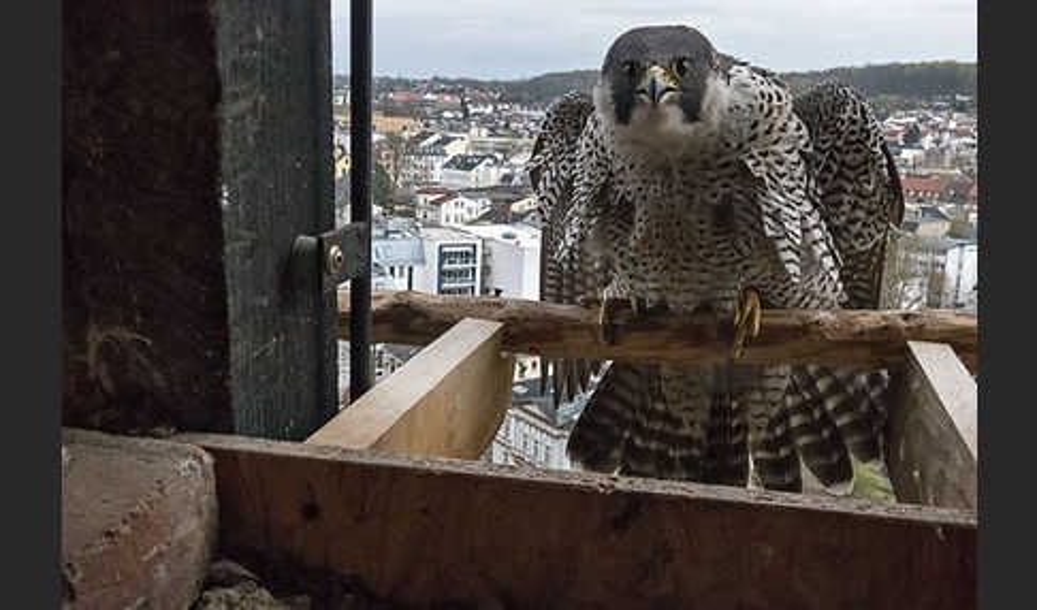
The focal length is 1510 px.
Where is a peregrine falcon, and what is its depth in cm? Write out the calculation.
Position in the image: (718, 248)
Opposite edges: (675, 26), (769, 487)
Size in the image = sqrt((769 - 675)**2 + (487 - 26)**2) = 470 px
True size ~ 42.0 cm
Distance from the camera = focal length * true size / size in the image = 1510 * 42.0 / 470 = 134.9 cm
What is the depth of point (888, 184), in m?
1.40
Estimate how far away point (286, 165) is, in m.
0.85
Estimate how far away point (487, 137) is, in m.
1.27
